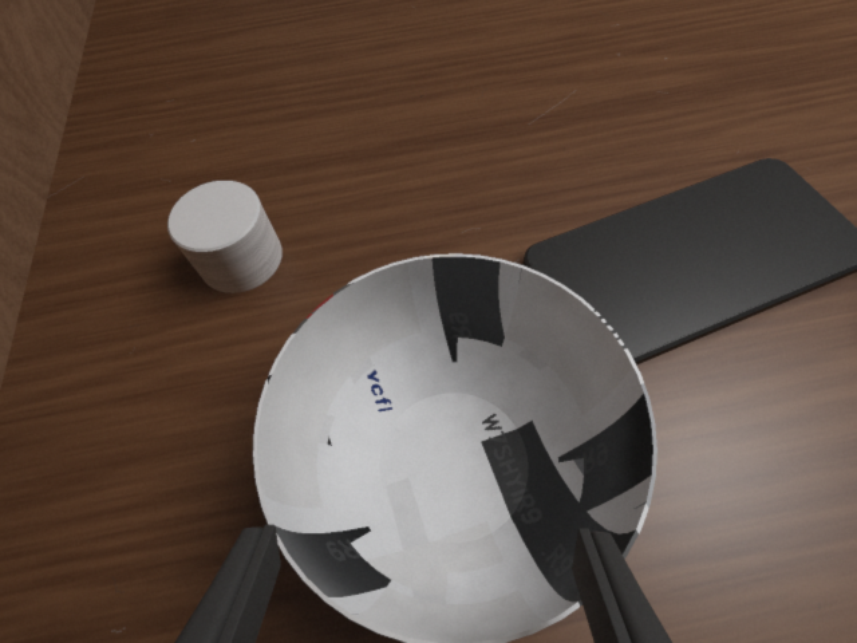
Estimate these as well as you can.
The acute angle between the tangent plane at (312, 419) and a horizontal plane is 64 deg.
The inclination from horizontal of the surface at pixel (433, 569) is 44 deg.
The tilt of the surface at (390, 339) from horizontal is 59 deg.
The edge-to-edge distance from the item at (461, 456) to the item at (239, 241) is 0.073 m.
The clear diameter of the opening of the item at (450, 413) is 0.117 m.
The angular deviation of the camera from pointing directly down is 30 deg.
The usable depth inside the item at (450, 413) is 0.058 m.
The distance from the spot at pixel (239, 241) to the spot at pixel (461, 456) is 0.134 m.
